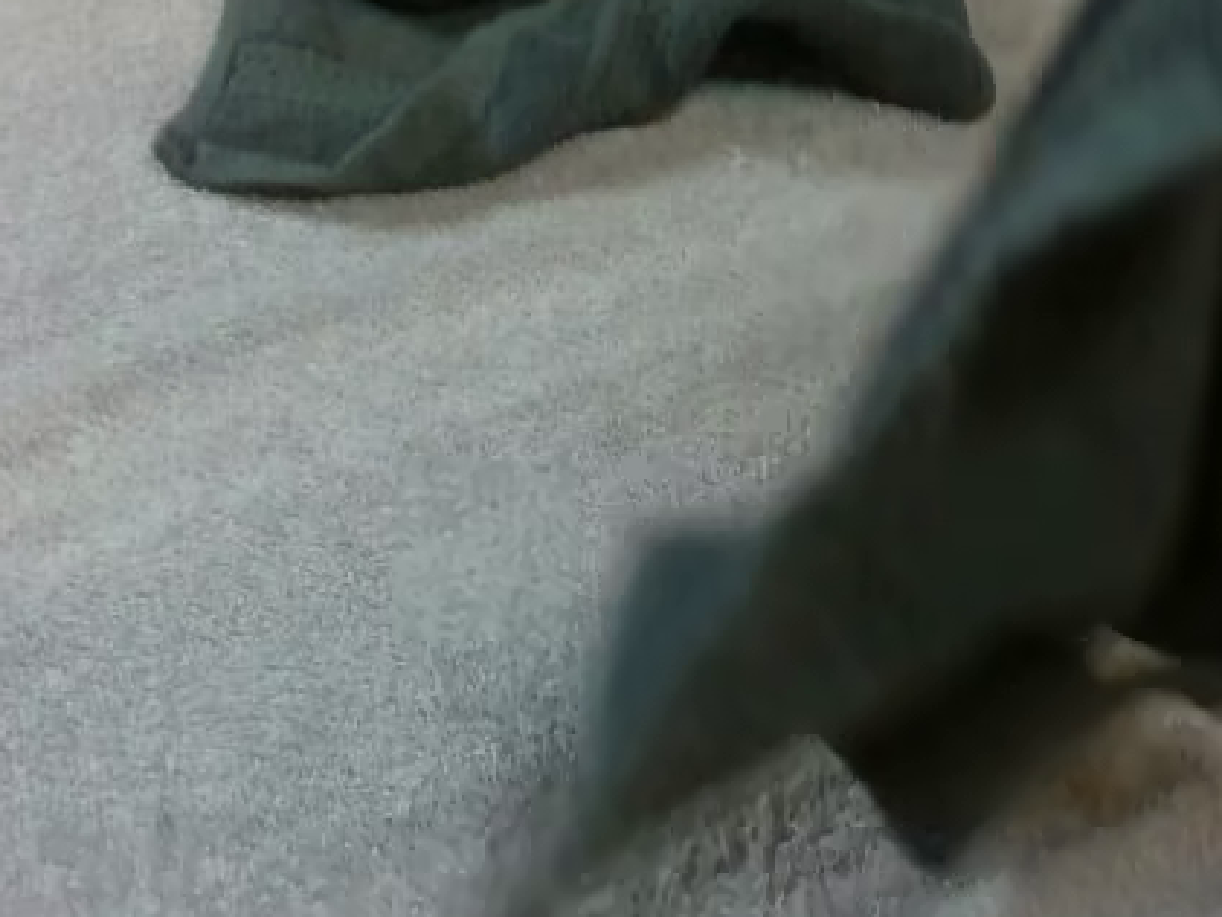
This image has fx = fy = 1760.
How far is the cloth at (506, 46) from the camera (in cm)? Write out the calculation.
Actual size ≈ 23.0 cm
Opposite edges: (216, 46), (976, 46)
Apparent size = 976 − 216 = 760 px
Depth = focal length × actual size / apparent size = 1760 × 23.0 / 760 = 53.3 cm
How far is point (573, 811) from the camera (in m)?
0.397
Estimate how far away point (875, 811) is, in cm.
41.6
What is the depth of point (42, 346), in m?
0.429
